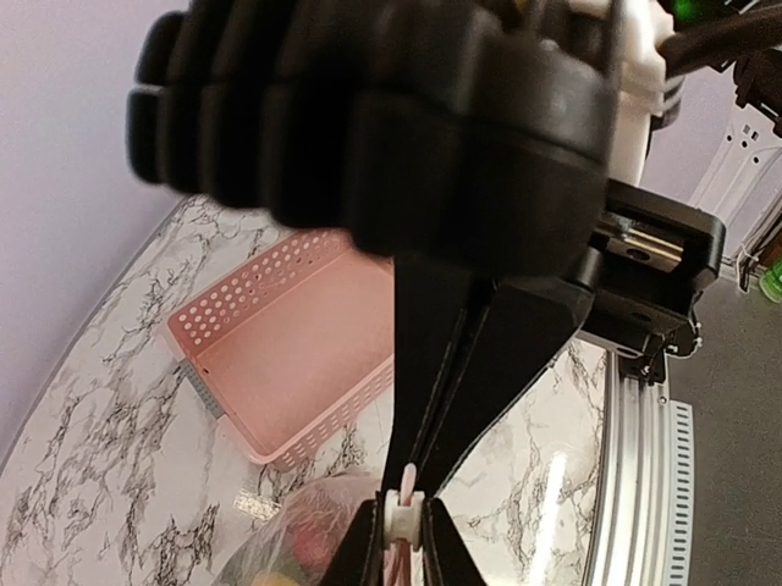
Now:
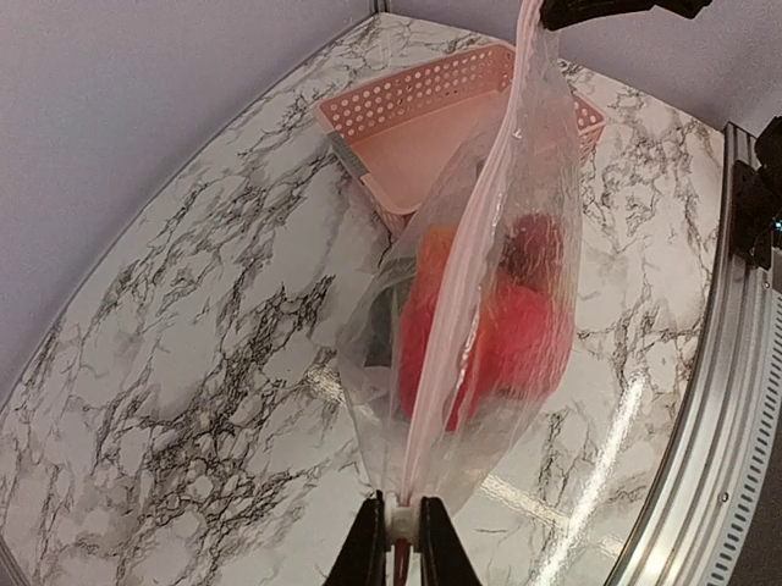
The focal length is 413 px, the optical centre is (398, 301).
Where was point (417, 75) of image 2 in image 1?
[264, 261]
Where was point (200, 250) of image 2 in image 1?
[87, 479]
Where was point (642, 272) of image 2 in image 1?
[528, 437]
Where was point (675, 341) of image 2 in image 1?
[571, 498]
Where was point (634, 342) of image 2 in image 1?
[529, 514]
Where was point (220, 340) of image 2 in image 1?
[128, 576]
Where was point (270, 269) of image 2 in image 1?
[156, 500]
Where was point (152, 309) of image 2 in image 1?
[56, 543]
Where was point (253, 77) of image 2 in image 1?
[107, 260]
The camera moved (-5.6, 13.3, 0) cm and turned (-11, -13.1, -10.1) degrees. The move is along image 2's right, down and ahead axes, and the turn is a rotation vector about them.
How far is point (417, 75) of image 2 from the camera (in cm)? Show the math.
In image 1: (264, 261)
Lens distortion: too large to triangulate
Estimated depth ~ 47.5 cm
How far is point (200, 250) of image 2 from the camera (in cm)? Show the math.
In image 1: (87, 479)
Lens distortion: too large to triangulate
Estimated depth ~ 46.4 cm
